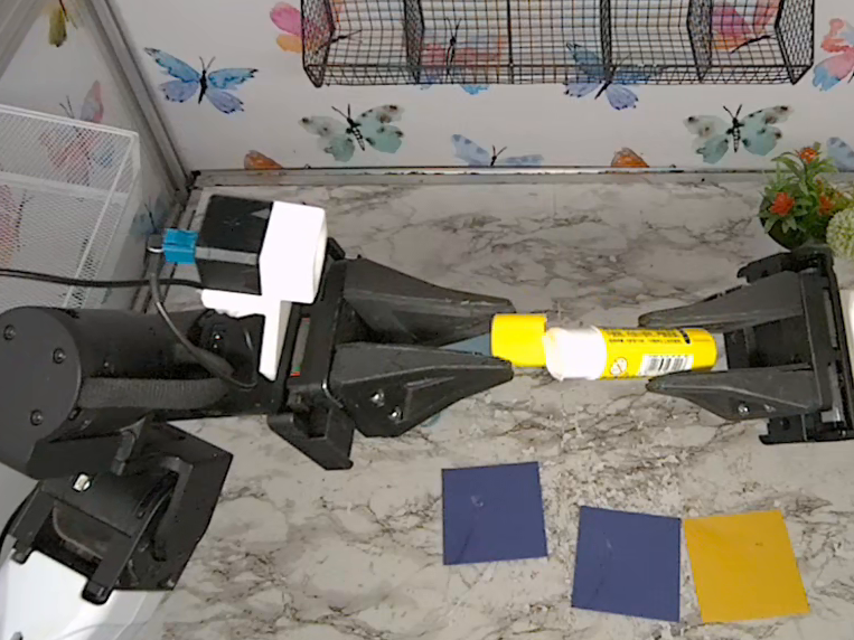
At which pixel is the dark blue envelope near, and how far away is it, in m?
(627, 564), 0.884 m
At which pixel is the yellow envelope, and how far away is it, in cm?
(744, 566), 87.4 cm
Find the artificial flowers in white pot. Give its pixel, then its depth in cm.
(806, 200), 99.0 cm
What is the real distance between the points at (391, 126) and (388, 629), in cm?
68.0
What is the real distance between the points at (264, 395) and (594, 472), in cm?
62.7
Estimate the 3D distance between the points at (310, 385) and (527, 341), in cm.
9.9
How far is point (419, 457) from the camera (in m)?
0.960
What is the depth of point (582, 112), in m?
1.188
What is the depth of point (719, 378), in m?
0.411
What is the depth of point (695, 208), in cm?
122.0
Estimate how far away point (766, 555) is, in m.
0.887
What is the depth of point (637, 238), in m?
1.171
